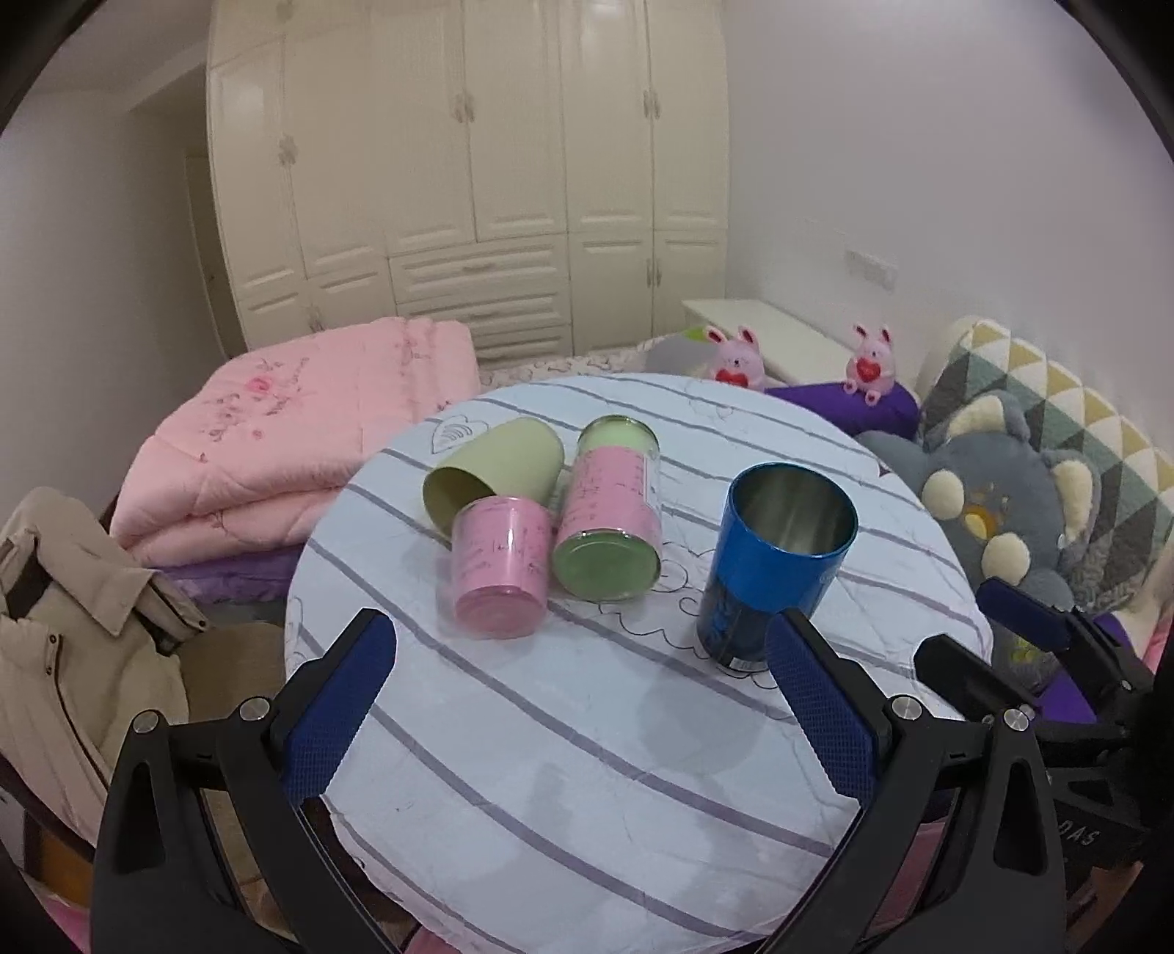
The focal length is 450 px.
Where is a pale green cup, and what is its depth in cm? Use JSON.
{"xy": [515, 459], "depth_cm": 31.8}
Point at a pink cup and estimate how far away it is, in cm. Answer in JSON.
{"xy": [499, 534], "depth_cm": 26.2}
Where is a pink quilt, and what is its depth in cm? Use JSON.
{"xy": [242, 472], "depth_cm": 71.7}
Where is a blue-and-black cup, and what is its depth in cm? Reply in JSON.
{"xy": [789, 525], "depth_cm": 22.8}
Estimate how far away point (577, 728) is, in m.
0.22
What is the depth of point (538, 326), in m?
2.02
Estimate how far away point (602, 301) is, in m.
2.00
